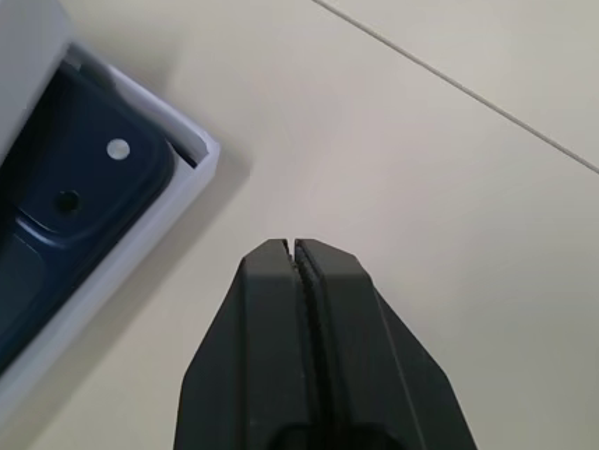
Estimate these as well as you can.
**So how far away from us is the spot at pixel (x=365, y=336) in this picture, in cm?**
6.9 cm.

**So how far away from us is the spot at pixel (x=56, y=255) in this picture, in cm?**
13.4 cm.

**So how far away from us is the spot at pixel (x=83, y=355) in this picture, in cm?**
15.1 cm.

